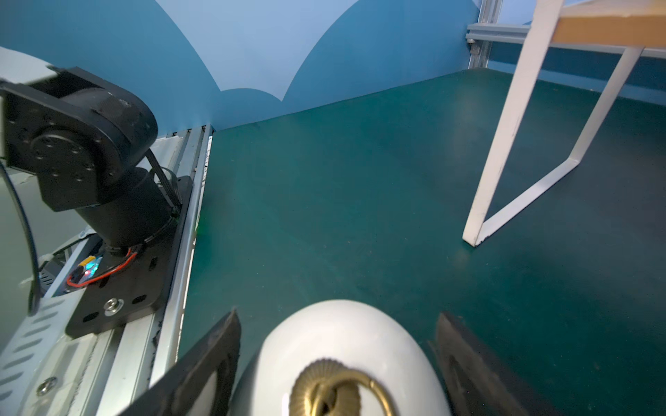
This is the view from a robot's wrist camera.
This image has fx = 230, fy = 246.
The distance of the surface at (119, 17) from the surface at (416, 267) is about 0.588 m.
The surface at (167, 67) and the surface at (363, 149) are 0.410 m apart.
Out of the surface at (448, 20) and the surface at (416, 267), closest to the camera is the surface at (416, 267).
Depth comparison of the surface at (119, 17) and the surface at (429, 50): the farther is the surface at (429, 50).
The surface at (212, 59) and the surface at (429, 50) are 0.526 m apart.
